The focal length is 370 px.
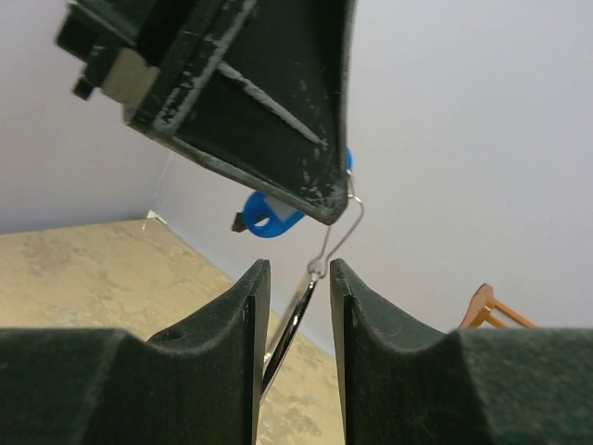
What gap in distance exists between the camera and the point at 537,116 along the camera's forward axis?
23.06 inches

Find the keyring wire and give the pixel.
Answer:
(341, 232)

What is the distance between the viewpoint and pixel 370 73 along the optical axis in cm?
69.1

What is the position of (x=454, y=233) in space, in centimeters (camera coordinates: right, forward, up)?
(27.6, 65.8, -1.1)

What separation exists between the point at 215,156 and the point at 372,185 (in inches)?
24.90

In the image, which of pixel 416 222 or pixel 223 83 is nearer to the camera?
pixel 223 83

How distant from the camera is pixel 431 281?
26.92 inches

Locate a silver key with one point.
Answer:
(296, 324)

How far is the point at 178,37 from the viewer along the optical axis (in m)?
0.076

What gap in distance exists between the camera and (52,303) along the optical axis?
53.3cm

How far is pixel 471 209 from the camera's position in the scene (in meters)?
0.643

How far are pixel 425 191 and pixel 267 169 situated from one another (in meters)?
0.606

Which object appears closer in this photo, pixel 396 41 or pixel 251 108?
pixel 251 108

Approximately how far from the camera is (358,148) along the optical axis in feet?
2.346

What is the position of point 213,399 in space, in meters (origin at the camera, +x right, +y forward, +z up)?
(-0.015, 0.061, -0.029)

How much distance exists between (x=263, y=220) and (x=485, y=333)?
119 mm

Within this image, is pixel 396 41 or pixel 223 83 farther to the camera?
pixel 396 41

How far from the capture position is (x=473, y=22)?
0.609 meters
